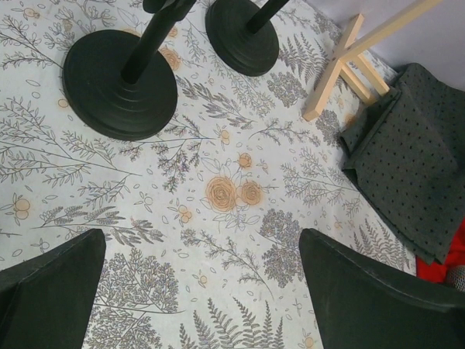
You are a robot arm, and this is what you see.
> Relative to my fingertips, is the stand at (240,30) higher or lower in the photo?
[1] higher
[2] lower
[1]
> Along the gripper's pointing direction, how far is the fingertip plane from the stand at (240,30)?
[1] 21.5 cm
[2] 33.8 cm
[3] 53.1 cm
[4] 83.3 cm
[2]
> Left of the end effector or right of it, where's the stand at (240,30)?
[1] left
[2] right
[2]
